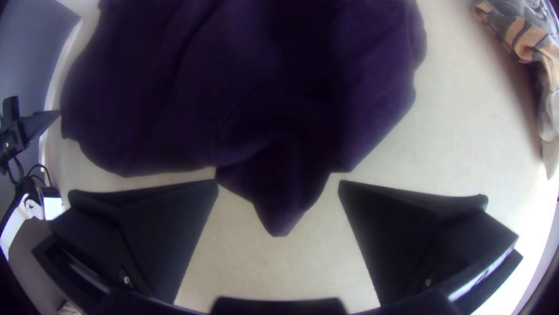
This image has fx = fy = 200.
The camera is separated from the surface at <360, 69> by 0.077 meters.
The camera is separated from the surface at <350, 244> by 0.114 meters.
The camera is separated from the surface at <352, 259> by 0.112 meters.
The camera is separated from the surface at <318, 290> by 0.112 meters.
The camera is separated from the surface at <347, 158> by 0.097 meters.
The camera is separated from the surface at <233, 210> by 0.135 meters.
